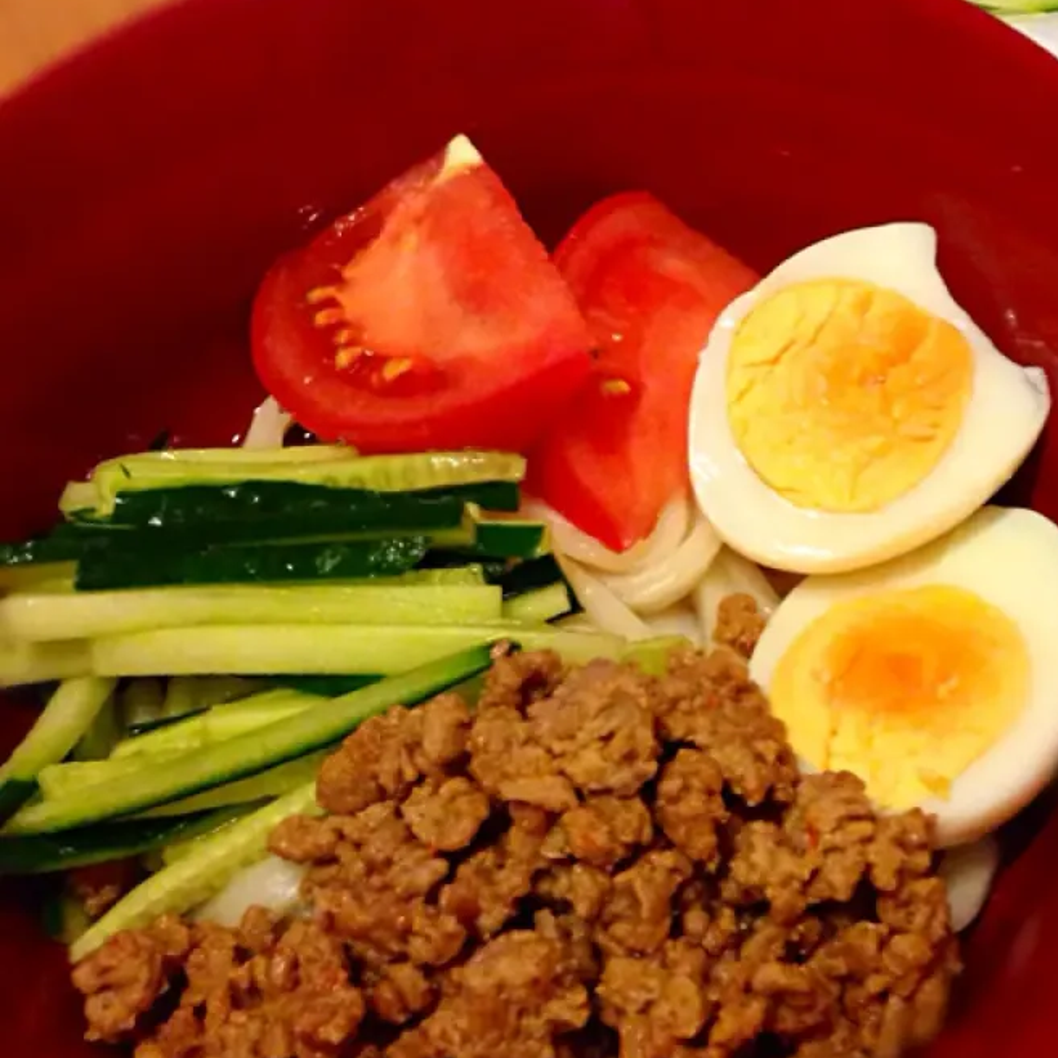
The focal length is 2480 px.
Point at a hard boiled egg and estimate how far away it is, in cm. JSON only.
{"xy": [854, 406], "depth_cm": 33.9}
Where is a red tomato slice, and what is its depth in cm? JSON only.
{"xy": [638, 364], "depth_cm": 35.5}
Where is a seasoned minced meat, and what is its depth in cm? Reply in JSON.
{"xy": [538, 960], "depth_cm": 28.8}
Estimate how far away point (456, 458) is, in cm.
33.8
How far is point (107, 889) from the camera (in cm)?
32.1
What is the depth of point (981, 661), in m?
0.317
